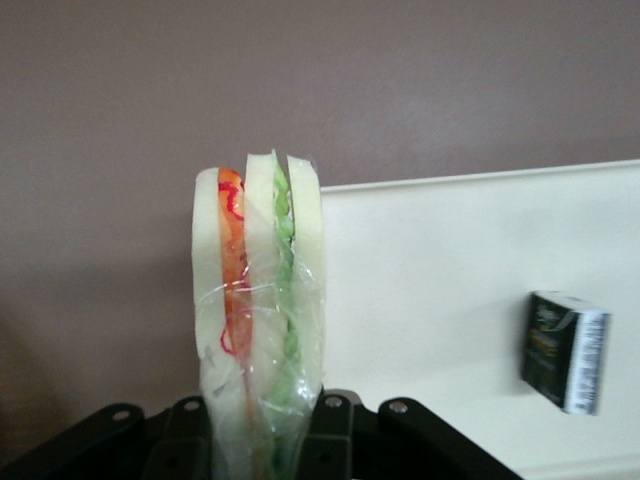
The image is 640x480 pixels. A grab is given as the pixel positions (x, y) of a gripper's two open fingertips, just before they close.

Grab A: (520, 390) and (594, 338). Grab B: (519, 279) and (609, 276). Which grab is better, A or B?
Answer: A

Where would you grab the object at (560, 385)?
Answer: [[539, 400], [562, 290]]

